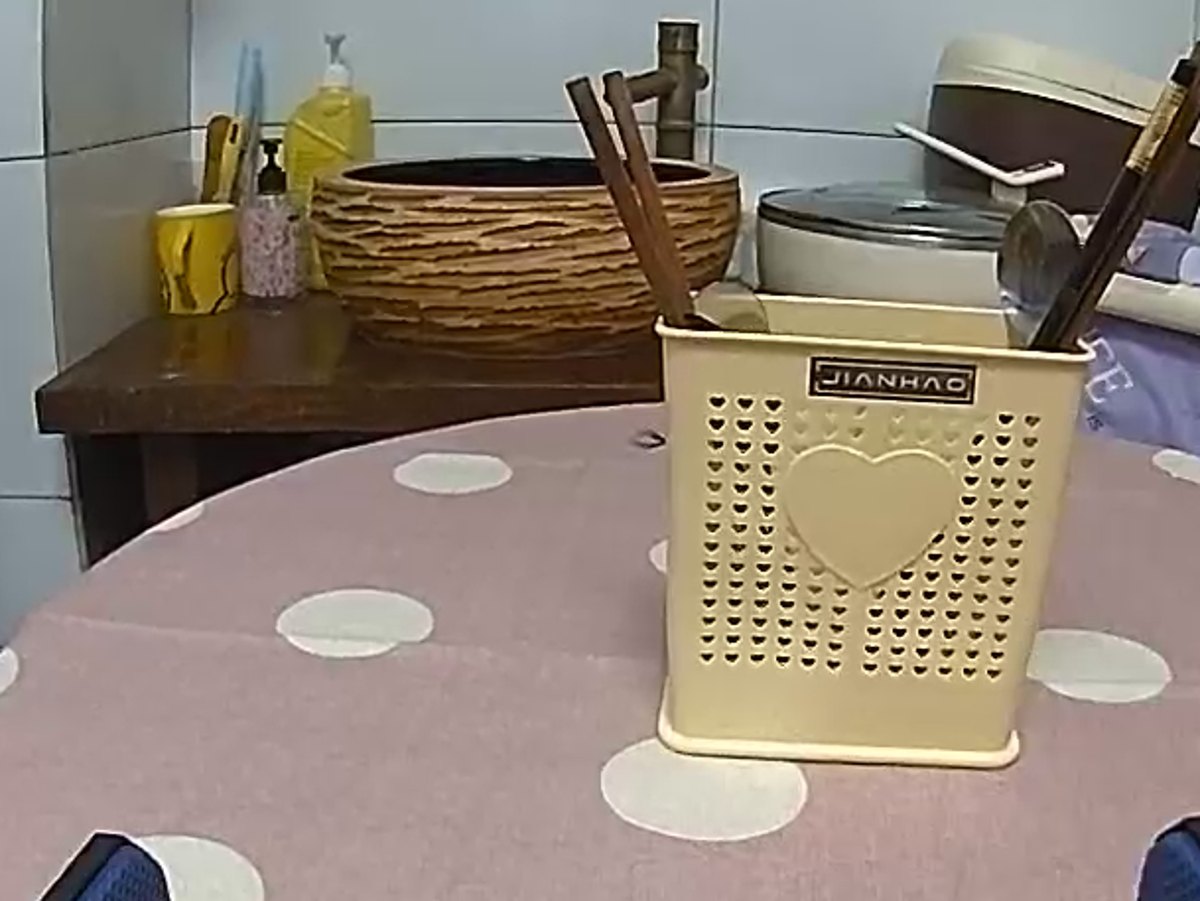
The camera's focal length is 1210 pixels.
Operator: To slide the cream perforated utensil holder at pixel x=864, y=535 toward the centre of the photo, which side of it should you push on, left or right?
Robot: right
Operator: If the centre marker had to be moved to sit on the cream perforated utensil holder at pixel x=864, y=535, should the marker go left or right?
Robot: right
